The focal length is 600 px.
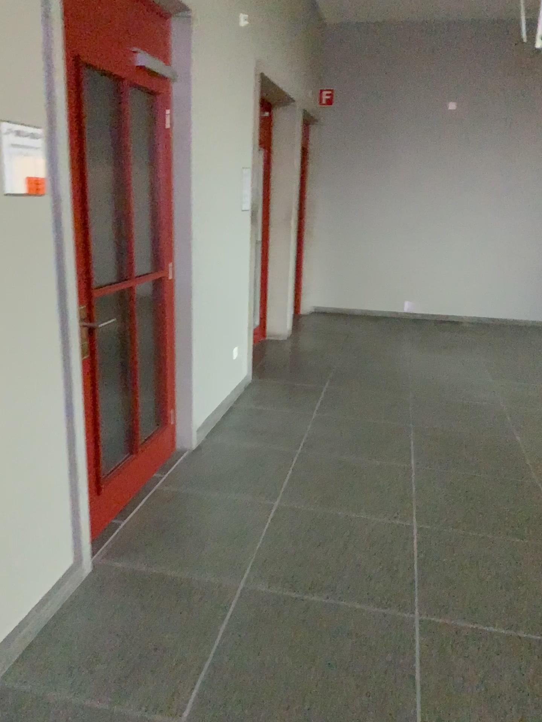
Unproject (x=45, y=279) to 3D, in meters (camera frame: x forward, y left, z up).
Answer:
(2.01, 0.75, 0.25)

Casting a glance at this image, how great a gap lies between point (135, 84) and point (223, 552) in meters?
2.13

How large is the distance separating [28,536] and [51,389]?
0.51 m

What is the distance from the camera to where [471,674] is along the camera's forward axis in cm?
200

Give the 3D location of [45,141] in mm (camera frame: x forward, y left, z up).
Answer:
(1946, 732, 691)

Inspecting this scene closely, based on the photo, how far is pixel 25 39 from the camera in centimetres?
185

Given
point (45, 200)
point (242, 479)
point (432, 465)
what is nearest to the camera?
point (45, 200)

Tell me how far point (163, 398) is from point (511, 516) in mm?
1957

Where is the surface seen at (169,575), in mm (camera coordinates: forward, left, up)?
(2443, 411, -910)

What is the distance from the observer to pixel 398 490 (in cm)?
323

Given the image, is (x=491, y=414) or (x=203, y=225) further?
(x=491, y=414)

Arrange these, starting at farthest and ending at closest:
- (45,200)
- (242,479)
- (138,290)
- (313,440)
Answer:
(313,440)
(242,479)
(138,290)
(45,200)

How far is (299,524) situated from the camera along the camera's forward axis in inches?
112

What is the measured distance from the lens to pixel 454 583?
246 centimetres

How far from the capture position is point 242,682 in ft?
6.32

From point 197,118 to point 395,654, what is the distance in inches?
114

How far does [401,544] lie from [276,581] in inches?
25.3

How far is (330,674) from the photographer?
1.98 metres

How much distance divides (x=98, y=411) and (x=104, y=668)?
1143mm

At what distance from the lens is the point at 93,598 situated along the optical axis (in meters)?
2.29

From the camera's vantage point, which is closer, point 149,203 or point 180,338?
point 149,203

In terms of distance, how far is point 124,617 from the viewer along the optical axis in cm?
219
